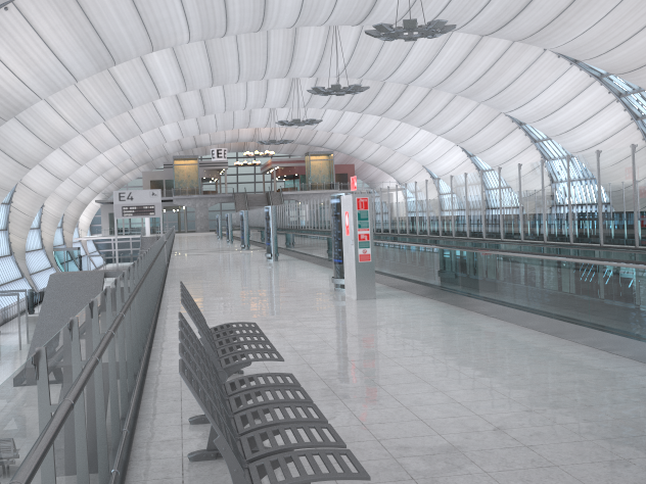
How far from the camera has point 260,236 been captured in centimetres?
4760

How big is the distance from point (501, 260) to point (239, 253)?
90.1 ft

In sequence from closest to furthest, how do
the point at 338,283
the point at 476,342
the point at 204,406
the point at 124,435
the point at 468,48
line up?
1. the point at 204,406
2. the point at 124,435
3. the point at 476,342
4. the point at 338,283
5. the point at 468,48

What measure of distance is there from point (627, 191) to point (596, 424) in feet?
20.7

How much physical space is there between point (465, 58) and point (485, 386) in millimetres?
57687

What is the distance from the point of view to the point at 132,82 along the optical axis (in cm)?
6019

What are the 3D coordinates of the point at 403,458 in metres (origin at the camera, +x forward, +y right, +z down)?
(5.44, 0.48, 1.29)

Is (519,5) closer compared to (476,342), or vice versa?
(476,342)

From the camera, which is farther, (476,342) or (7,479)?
(476,342)

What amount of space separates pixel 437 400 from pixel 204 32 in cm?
4156

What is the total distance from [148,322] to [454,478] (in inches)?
324

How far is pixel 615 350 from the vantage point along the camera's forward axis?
8800 mm

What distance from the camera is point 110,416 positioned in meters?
5.90

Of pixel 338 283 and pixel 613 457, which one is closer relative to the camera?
pixel 613 457

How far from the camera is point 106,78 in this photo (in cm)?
5869

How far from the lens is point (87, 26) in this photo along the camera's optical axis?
136 feet

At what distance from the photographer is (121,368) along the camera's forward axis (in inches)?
270

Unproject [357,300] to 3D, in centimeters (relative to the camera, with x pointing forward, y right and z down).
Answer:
(1544, 58, 100)

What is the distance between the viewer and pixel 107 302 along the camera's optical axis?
5.88m

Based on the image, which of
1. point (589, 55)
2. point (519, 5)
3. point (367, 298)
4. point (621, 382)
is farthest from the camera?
point (589, 55)

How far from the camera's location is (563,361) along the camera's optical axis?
8.52 meters

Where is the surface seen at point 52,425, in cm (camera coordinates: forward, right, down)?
(266, -79, 53)

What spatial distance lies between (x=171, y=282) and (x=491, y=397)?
52.6 feet
